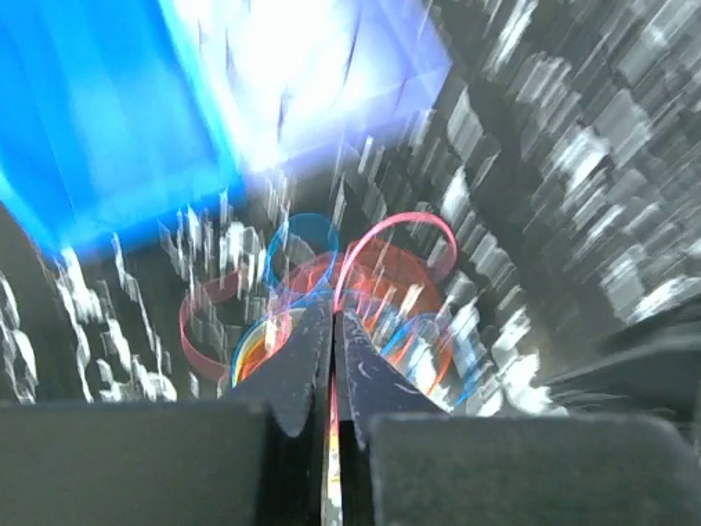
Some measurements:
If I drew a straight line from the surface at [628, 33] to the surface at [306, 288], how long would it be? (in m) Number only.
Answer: 0.38
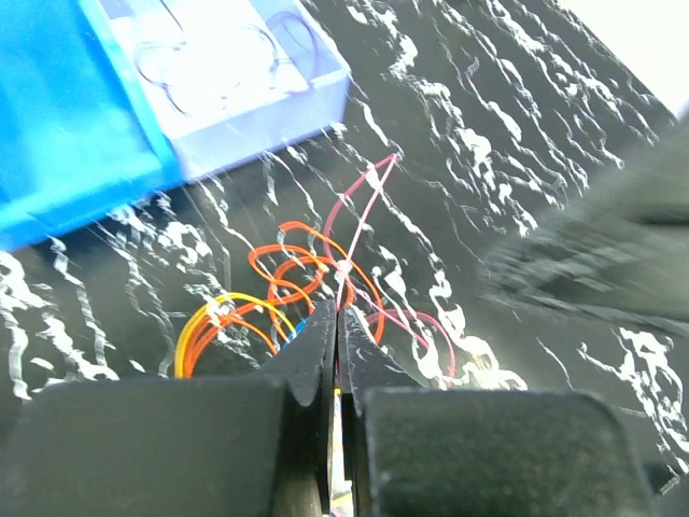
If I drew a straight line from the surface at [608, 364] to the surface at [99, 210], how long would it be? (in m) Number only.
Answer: 0.46
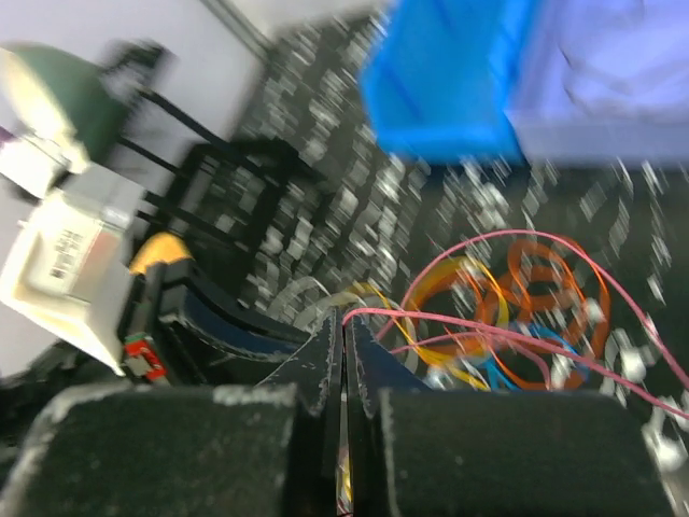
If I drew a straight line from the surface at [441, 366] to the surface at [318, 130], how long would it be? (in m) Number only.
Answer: 0.40
